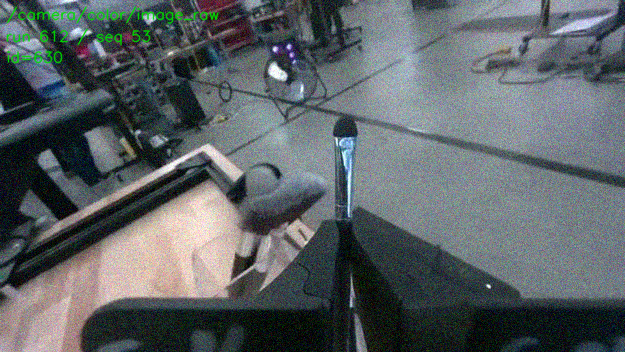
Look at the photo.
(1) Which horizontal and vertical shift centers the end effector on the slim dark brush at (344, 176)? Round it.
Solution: 0 cm to the left / 2 cm up
